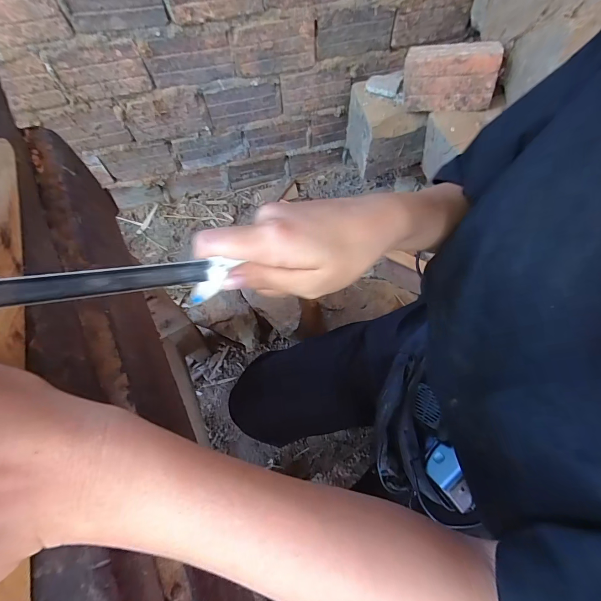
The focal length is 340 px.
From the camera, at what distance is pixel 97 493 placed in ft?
0.39

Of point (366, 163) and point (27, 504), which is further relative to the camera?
point (366, 163)

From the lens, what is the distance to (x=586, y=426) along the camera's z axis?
18.7 cm

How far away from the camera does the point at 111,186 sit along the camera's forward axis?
3.078ft

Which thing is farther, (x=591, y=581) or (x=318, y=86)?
(x=318, y=86)

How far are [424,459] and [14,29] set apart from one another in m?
0.96

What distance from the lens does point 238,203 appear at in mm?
1008

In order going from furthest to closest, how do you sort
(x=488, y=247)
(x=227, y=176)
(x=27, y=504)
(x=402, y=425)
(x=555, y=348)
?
(x=227, y=176) > (x=402, y=425) > (x=488, y=247) > (x=555, y=348) > (x=27, y=504)

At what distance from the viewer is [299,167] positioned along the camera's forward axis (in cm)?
103.5

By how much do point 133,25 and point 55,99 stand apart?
0.787 ft

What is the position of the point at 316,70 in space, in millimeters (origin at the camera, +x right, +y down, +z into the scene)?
(38, -533, 784)

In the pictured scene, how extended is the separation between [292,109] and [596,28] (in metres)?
0.59

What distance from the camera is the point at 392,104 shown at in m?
0.77

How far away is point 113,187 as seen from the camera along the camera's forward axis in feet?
3.10

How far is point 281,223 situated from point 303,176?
0.92 meters

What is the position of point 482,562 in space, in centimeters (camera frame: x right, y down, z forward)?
(9.2, 13.4, 17.2)

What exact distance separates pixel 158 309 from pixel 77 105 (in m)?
0.56

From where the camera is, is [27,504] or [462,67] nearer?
[27,504]

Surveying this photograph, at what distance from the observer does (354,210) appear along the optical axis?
0.20 m

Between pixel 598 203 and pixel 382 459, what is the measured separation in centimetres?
33.1

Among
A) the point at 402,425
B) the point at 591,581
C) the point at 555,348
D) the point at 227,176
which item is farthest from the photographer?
the point at 227,176

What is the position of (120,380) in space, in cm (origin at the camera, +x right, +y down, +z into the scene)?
(-11.3, 5.0, 21.2)

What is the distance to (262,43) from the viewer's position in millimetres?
710
